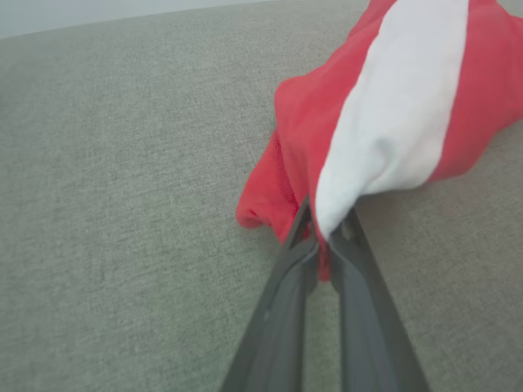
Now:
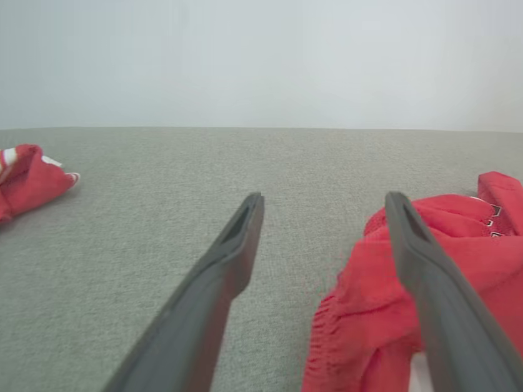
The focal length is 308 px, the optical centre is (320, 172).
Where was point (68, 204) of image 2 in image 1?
out of view
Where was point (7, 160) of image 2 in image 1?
out of view
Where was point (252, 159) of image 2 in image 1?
[209, 35]
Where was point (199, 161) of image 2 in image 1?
[142, 46]
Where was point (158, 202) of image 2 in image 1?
[94, 98]
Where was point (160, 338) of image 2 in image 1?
on the gripper
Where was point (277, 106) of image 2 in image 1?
out of view
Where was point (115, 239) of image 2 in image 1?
[45, 148]
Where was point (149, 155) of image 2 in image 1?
[77, 49]
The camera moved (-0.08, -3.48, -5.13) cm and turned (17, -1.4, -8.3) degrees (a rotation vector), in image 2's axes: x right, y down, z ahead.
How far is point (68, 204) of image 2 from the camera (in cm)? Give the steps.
Match in image 1: out of view, so can't triangulate
Estimated depth ≈ 24.9 cm
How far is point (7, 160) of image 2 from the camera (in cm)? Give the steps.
Match in image 1: out of view, so can't triangulate
Estimated depth ≈ 22.3 cm
